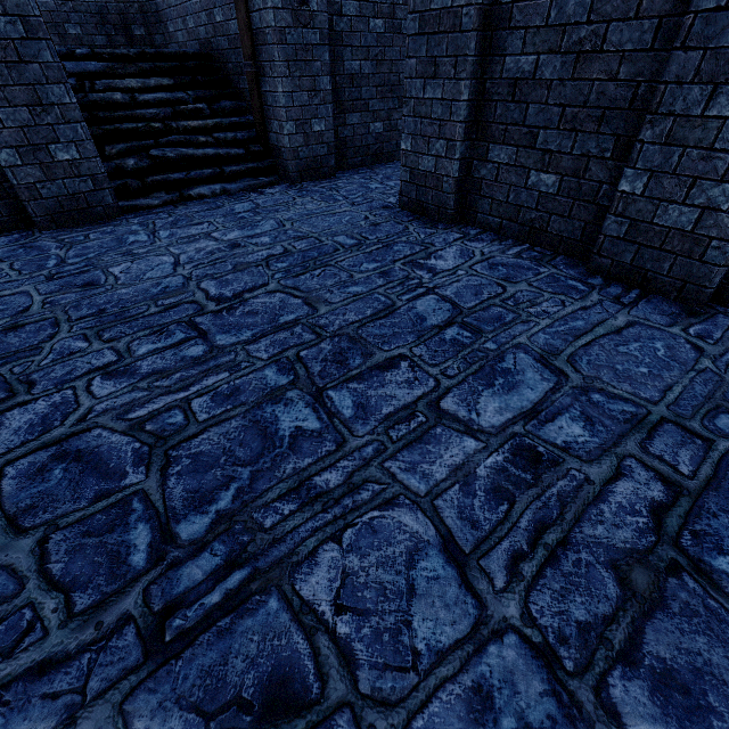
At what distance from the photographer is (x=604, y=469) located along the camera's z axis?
1.88m

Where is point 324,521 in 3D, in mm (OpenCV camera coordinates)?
(-186, 722, 1680)

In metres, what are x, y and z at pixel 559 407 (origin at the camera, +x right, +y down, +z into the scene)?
(1.19, 0.26, 2.22)

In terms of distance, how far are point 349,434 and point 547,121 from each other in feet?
12.0

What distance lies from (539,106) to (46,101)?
17.8 feet

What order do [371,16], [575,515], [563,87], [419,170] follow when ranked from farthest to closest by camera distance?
[371,16]
[419,170]
[563,87]
[575,515]

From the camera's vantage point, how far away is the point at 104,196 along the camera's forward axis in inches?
194

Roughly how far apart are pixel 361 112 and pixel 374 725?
27.2 feet

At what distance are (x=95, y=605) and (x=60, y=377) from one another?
1.69 metres

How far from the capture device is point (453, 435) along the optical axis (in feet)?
6.75

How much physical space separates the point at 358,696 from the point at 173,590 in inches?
31.9

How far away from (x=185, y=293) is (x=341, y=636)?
3079mm

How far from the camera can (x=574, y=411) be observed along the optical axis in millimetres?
2188

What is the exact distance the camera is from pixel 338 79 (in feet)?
20.9

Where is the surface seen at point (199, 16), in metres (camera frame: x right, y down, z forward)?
(-3.16, -6.69, 7.00)

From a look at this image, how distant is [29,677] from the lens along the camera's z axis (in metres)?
1.26

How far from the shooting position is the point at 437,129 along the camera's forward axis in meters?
4.32

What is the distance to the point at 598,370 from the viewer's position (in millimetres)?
2477

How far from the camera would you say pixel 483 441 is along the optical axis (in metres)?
2.02

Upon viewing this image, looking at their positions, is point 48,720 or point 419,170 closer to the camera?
point 48,720

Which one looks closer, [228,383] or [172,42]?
[228,383]

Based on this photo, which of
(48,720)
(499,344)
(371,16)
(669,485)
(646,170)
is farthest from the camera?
(371,16)

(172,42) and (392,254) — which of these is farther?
(172,42)
